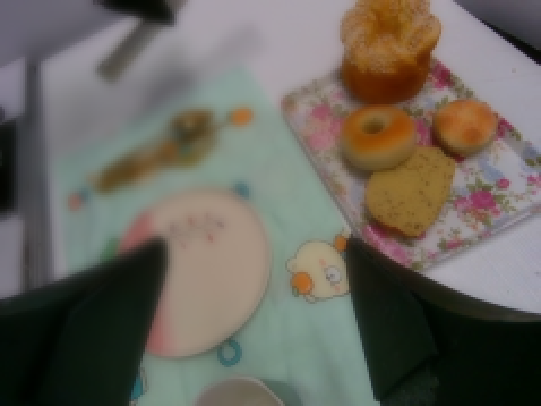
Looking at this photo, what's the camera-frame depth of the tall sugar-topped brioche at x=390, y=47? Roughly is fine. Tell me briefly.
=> I'd estimate 0.37 m.
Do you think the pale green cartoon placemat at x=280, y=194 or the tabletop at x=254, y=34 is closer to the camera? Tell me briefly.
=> Going with the pale green cartoon placemat.
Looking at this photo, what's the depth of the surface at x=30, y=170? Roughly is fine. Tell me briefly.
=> Somewhere near 0.56 m.
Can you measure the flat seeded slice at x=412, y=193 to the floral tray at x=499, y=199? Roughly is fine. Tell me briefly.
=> About 0.10 m.
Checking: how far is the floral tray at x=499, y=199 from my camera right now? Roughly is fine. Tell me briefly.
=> 0.35 m, roughly.
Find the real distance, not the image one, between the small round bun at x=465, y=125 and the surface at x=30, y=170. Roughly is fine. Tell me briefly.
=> Close to 0.66 m.
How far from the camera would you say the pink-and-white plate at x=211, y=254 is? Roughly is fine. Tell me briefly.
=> It's about 0.40 m away.
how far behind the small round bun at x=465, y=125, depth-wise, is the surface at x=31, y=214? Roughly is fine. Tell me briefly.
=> Just about 0.16 m.
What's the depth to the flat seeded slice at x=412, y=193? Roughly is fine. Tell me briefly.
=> 0.35 m or so.
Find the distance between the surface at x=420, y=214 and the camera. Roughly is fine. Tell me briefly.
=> Close to 0.34 m.
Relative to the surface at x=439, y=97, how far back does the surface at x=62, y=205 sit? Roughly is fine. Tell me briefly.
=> Something like 0.08 m.
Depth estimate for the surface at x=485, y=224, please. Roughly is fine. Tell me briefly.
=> Close to 0.35 m.
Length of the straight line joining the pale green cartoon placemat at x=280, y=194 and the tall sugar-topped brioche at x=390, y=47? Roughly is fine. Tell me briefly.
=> Around 0.21 m.
